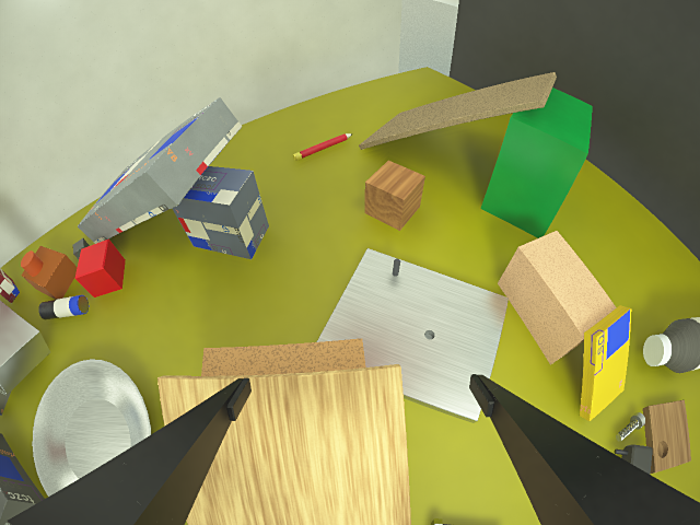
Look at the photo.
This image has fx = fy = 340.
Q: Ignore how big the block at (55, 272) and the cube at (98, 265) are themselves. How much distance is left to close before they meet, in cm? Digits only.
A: 3.7
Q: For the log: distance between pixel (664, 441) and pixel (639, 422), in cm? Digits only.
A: 4.3
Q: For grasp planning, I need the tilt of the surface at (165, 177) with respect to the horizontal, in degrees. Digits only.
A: 63
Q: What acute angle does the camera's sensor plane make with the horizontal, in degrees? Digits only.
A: 36
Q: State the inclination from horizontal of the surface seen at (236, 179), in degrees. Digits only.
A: 0
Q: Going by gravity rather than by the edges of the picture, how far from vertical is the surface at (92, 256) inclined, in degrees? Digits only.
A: 90
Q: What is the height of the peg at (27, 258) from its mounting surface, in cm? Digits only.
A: 2.0
